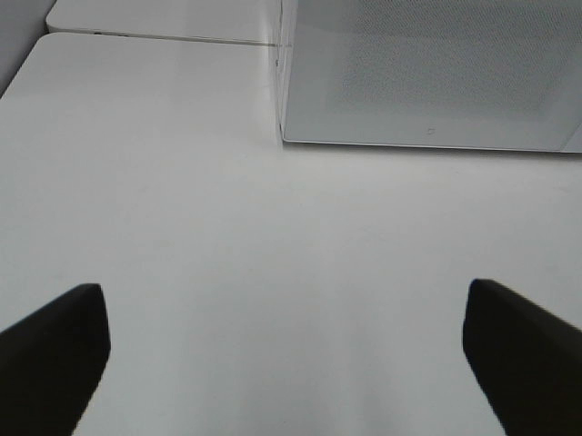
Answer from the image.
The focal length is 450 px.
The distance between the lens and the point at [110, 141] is 0.52 metres.
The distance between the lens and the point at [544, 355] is 0.09 metres.
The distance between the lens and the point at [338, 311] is 0.40 metres.
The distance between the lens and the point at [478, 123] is 0.51 metres.
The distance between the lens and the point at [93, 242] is 0.43 metres.
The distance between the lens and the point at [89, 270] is 0.41 metres.
